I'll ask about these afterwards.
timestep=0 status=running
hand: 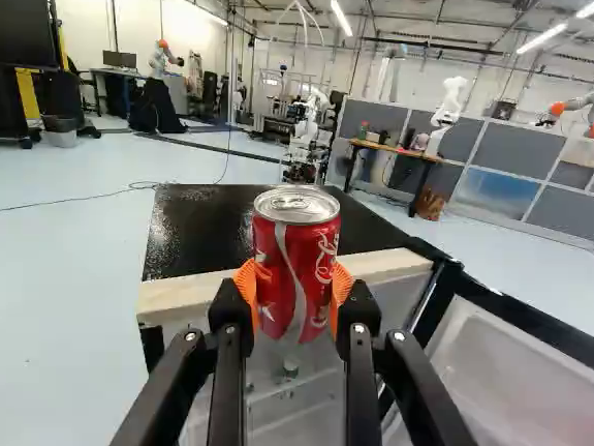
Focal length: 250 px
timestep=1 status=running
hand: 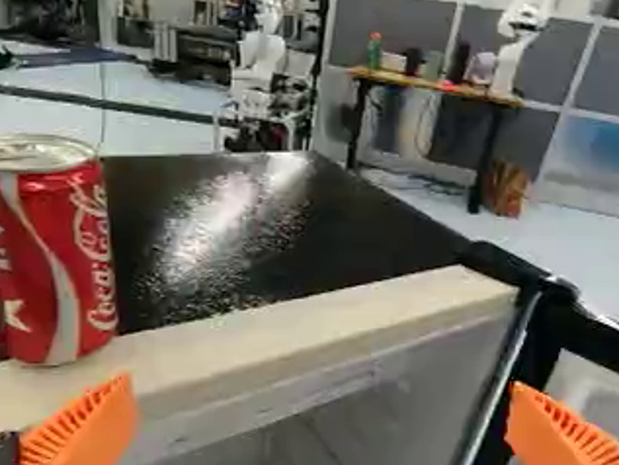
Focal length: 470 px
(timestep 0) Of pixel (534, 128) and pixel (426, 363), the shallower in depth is pixel (426, 363).
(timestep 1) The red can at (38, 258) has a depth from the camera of 0.21 m.
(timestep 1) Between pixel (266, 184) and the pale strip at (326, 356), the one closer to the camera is the pale strip at (326, 356).
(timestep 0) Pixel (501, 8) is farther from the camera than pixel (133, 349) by 4.94 m.
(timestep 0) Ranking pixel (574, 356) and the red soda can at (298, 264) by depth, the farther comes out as pixel (574, 356).
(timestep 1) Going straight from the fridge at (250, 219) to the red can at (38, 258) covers 0.24 m.
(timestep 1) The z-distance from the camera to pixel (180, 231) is 0.40 m.
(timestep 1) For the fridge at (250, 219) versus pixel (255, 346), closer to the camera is pixel (255, 346).
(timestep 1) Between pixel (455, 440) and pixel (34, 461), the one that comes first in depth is pixel (34, 461).
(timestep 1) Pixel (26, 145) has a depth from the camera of 0.22 m.
